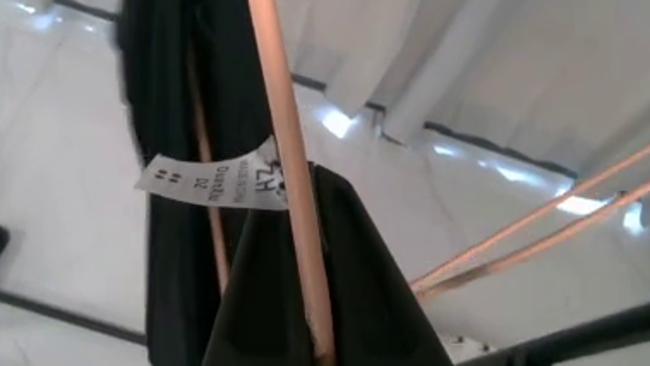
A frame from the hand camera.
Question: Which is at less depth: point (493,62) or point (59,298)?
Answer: Point (59,298)

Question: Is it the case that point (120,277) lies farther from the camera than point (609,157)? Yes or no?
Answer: No

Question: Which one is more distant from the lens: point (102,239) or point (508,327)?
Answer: Point (508,327)

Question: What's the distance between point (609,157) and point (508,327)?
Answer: 1.6 feet

